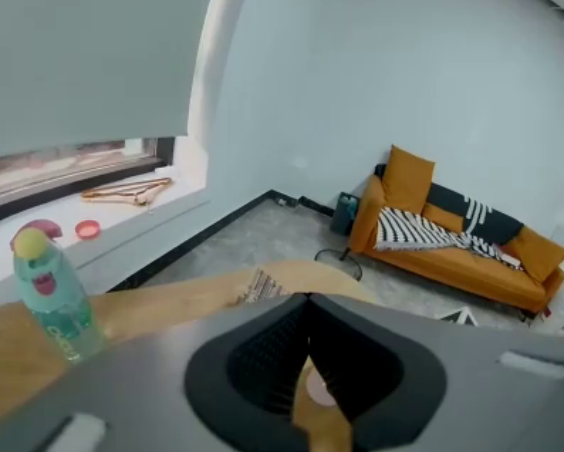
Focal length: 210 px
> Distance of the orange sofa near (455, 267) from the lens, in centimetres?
112.2 centimetres.
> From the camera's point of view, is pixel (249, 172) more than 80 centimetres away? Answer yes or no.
Yes.
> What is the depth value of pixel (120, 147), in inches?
40.5 inches.
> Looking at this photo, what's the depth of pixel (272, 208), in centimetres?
192.3 centimetres.
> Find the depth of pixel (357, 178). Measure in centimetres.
178.1 centimetres.
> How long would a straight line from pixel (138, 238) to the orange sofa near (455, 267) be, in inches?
67.2 inches.
